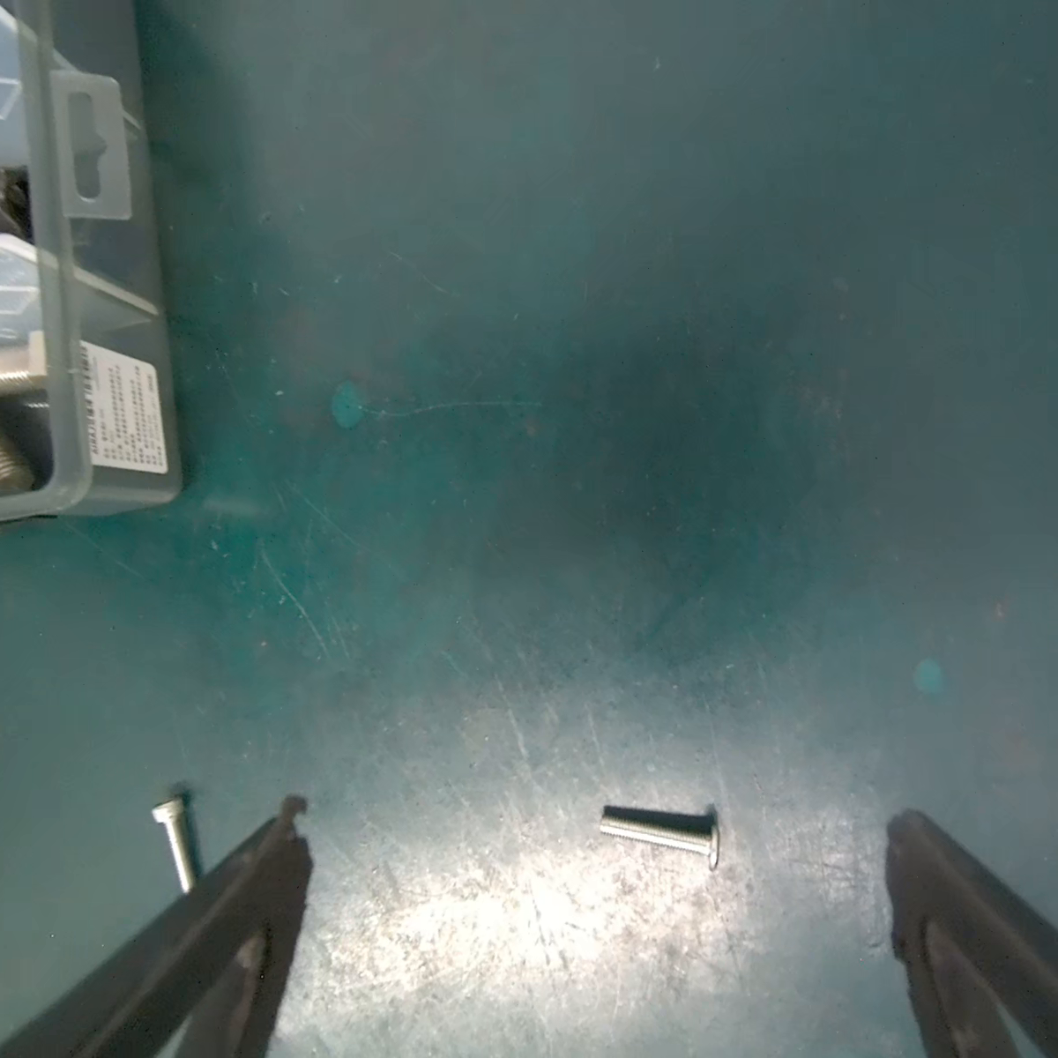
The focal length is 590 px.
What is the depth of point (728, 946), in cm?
19.0
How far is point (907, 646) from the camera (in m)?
0.190
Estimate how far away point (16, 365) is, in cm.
20.3
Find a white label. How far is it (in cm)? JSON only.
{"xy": [123, 406], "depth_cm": 18.8}
